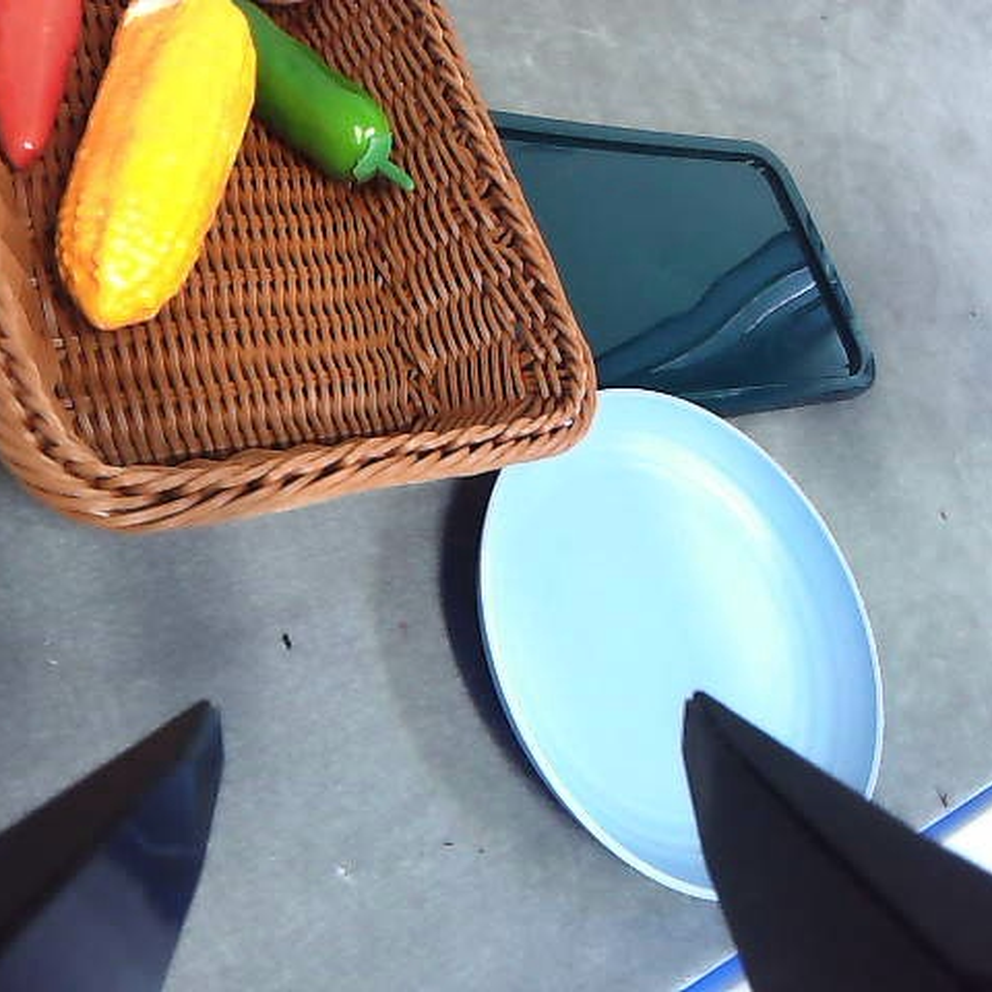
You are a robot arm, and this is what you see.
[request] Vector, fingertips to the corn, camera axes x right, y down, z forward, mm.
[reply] [-91, -132, 160]
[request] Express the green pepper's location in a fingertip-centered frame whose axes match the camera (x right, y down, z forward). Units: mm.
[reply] [-52, -174, 226]
